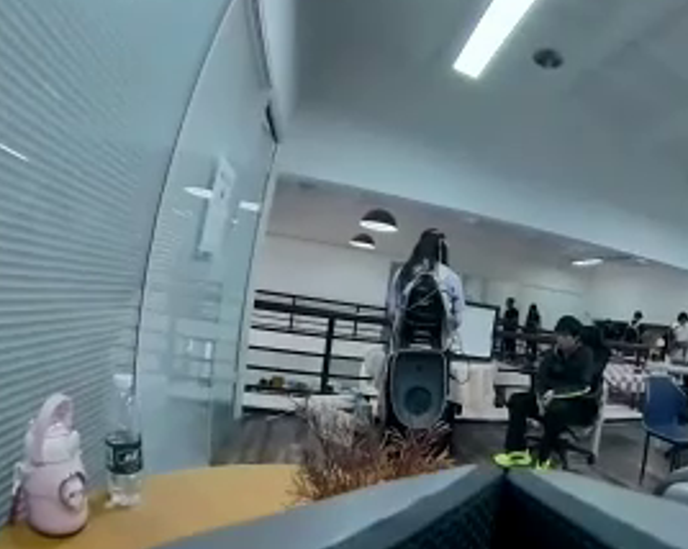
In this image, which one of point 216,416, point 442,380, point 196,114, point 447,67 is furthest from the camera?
point 447,67

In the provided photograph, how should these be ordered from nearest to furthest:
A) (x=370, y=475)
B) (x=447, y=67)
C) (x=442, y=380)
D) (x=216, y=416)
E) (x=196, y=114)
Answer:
(x=370, y=475) < (x=196, y=114) < (x=442, y=380) < (x=216, y=416) < (x=447, y=67)

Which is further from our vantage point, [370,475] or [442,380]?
[442,380]

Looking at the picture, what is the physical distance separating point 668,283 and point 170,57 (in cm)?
576.1

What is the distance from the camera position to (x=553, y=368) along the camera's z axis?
2.57 meters

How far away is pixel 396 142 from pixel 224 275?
2.08 m

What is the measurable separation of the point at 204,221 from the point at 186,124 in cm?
58.1

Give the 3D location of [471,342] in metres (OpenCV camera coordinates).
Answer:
(0.922, 0.517, 2.766)

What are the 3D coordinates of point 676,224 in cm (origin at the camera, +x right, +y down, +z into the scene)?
(424.6, -72.2, 376.6)

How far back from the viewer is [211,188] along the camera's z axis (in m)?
1.92

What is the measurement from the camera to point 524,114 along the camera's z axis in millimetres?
3718

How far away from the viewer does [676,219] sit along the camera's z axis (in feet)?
12.36

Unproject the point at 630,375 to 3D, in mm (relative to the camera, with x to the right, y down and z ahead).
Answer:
(2455, 939, 2701)

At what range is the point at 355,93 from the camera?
3642 mm

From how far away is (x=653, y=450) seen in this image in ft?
8.29

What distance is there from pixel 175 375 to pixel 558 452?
2.58 m

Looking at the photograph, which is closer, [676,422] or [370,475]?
[370,475]

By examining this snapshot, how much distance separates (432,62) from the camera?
350.2cm

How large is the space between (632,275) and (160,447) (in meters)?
5.40

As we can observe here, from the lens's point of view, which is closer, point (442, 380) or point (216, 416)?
point (442, 380)

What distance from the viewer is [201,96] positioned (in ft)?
4.85

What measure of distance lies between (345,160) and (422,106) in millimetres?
958

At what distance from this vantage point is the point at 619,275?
4.32 metres
